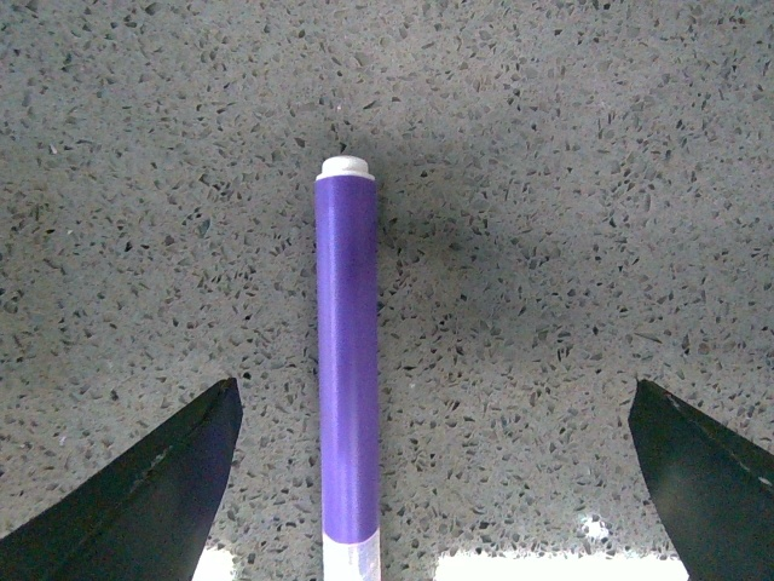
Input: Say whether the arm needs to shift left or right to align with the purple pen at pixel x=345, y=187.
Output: Left.
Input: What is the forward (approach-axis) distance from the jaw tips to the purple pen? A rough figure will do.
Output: 4cm.
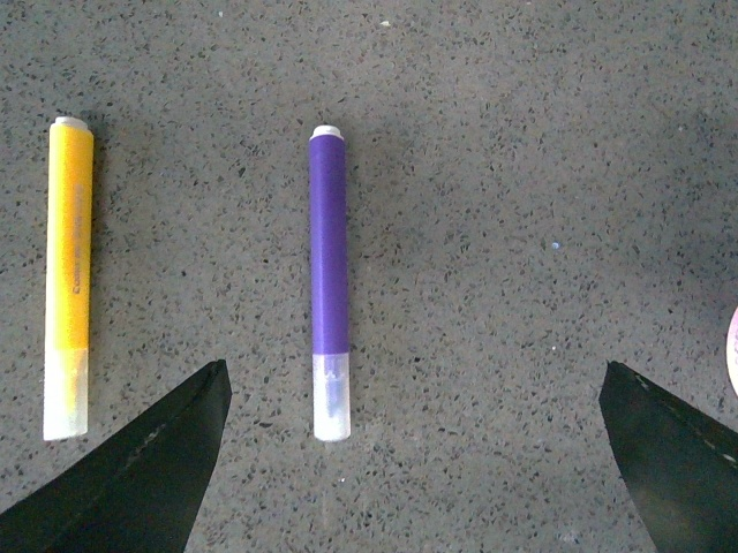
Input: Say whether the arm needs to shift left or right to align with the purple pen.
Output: Left.
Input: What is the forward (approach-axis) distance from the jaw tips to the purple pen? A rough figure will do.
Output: 9cm.
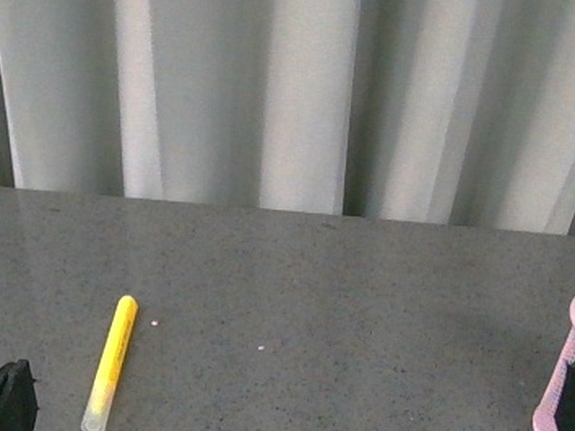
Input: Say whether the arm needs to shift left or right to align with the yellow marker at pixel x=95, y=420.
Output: Left.
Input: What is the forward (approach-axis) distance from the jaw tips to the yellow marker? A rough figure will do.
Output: 23cm.
